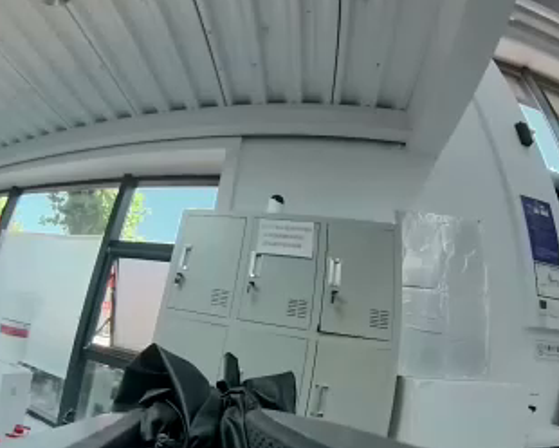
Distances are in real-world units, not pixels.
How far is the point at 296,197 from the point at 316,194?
131 millimetres

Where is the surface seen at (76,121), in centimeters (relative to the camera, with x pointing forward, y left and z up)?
(208.7, 182.9, 106.7)

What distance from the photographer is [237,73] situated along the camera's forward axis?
6.023 feet

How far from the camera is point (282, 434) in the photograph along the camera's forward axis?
75 mm

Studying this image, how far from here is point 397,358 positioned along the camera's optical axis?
3.062 ft

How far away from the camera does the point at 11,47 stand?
48.98 inches

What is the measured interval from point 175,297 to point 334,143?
5.171 feet

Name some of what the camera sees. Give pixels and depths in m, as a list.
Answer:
- bunched canopy (201, 392): 0.096 m

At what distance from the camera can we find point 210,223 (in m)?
1.182

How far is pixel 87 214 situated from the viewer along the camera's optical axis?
2208 millimetres

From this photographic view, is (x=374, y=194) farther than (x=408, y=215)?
Yes

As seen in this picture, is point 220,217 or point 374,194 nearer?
point 220,217

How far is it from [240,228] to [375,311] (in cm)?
63.0

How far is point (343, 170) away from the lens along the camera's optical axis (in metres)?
1.933

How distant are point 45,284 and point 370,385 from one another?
2611mm

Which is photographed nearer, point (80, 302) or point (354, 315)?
point (354, 315)

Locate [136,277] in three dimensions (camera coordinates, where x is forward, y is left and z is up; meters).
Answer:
(1.892, 1.107, -0.401)

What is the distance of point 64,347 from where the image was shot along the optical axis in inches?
61.44
